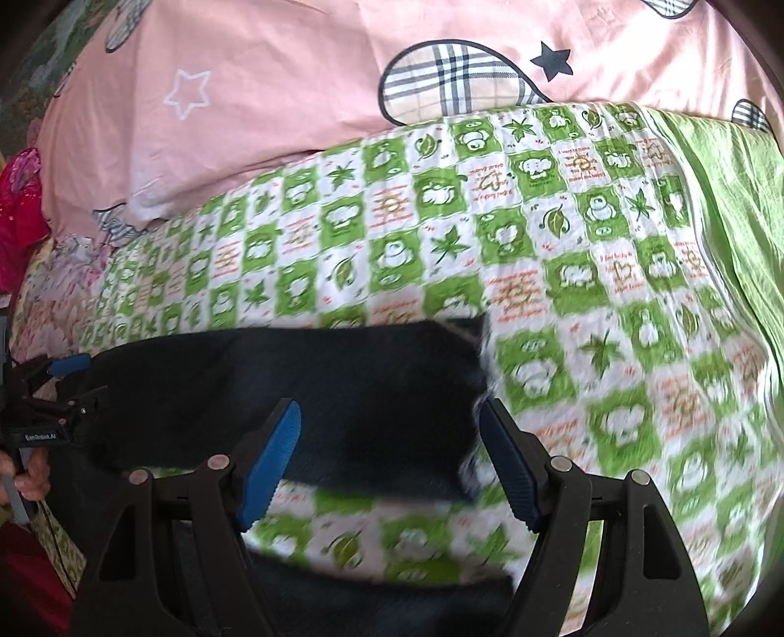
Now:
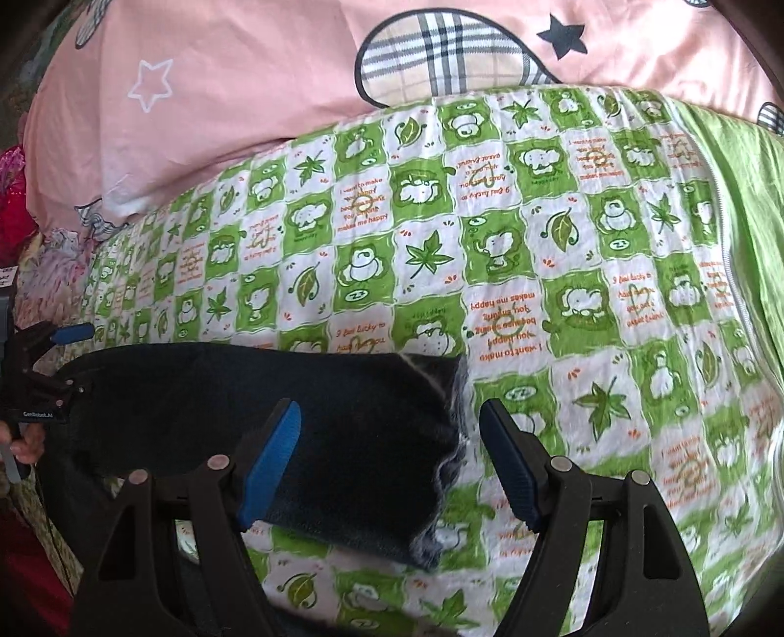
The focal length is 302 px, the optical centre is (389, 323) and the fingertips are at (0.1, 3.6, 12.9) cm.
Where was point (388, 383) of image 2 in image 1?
[424, 345]
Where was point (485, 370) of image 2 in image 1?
[504, 329]
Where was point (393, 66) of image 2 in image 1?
[411, 90]
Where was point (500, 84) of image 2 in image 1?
[500, 105]
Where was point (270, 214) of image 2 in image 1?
[306, 214]
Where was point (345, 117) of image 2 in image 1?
[368, 133]
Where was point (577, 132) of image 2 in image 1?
[565, 143]
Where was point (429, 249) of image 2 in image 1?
[450, 240]
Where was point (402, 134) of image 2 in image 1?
[421, 147]
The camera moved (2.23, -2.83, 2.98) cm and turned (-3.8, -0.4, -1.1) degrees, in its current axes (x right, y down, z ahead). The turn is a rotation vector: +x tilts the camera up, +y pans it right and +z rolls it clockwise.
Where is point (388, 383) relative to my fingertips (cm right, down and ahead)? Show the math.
Same point in image 1: (424, 345)
Lens distortion: small
Without the rotation = (424, 345) rotated by (3.8, 0.4, 1.1) degrees = (426, 326)
Shift in y = 326 − 383 = -57 px
Pixels from centre = 326 − 323 = 3 px
Depth = (focal length × move down − pixels from centre × move ahead) ÷ shift = (302 × (-2.83) − 3 × 2.98) ÷ (-57) = (-854.66 − 8.94) ÷ (-57) = -863.6 ÷ (-57) = 15.2 cm
Right of the camera = (x − centre x) × depth ÷ focal length = (388 − 389) × 15.2 ÷ 302 = -0.1 cm
Down from the camera = (y − centre y) × depth ÷ focal length = (383 − 323) × 15.2 ÷ 302 = 3.0 cm
Offset = (right, down, depth) − fingertips = (-0.1, 3.0, 15.2) − (0.1, 3.6, 12.9) = (-0.2, -0.6, 2.3) cm
If I closed now, would that point be between the fingertips? no
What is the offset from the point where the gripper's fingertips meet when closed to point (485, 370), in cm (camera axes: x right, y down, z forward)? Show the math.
Same point in image 1: (504, 329)
Lens distortion: small
Without the rotation = (504, 329) rotated by (3.8, 0.4, 1.1) degrees = (507, 311)
Shift in y = 311 − 370 = -59 px
Pixels from centre = 311 − 323 = -12 px
Depth = (focal length × move down − pixels from centre × move ahead) ÷ shift = (302 × (-2.83) − (-12) × 2.98) ÷ (-59) = (-854.66 − (-35.76)) ÷ (-59) = -818.9 ÷ (-59) = 13.9 cm
Right of the camera ≈ 4.6 cm
Down from the camera ≈ 2.2 cm
Offset = (right, down, depth) − fingertips = (4.6, 2.2, 13.9) − (0.1, 3.6, 12.9) = (4.5, -1.4, 1.0) cm
If I closed now, would that point be between the fingertips? maybe
